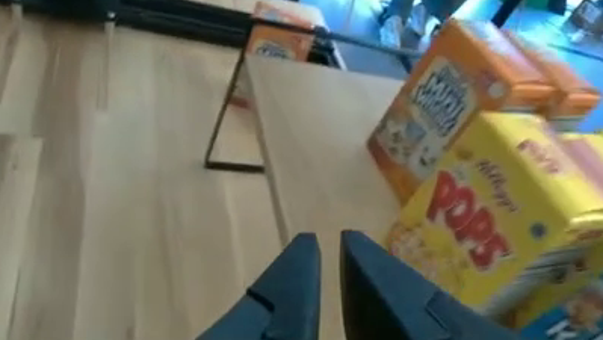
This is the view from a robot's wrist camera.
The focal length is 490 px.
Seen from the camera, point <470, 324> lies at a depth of 6.5 centimetres.
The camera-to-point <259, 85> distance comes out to 40.4 centimetres.
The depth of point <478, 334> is 6.2 centimetres.
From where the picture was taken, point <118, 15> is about 63.2 centimetres away.
